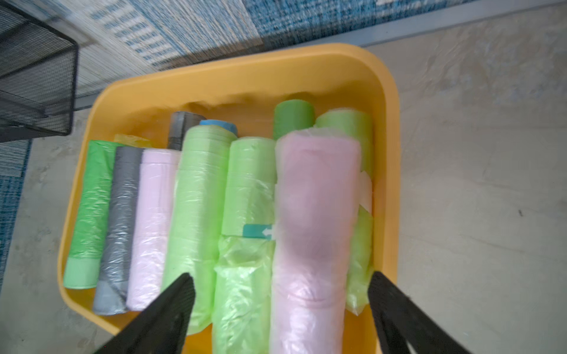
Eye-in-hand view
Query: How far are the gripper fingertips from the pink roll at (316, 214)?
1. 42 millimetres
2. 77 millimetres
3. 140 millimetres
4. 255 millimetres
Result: 1
